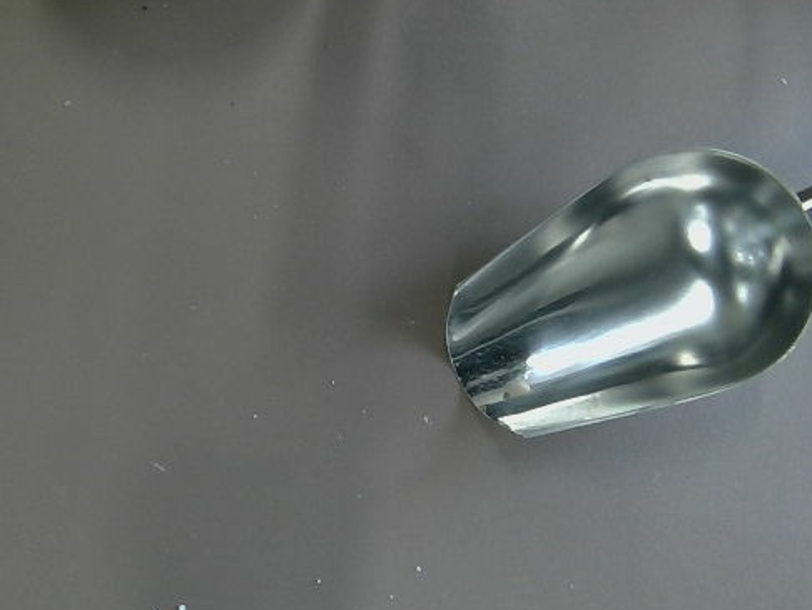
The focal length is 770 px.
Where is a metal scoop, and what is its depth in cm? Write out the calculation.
Location: (642, 305)
Endpoints: (655, 157), (713, 392)
Size in the image = sqrt((713 - 655)^2 + (392 - 157)^2) = 242 px
Actual size ≈ 10.2 cm
Distance from the camera = focal length * actual size / size in the image = 770 * 10.2 / 242 = 32.5 cm
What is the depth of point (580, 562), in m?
0.329
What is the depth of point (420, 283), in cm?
34.7
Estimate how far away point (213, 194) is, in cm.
35.6
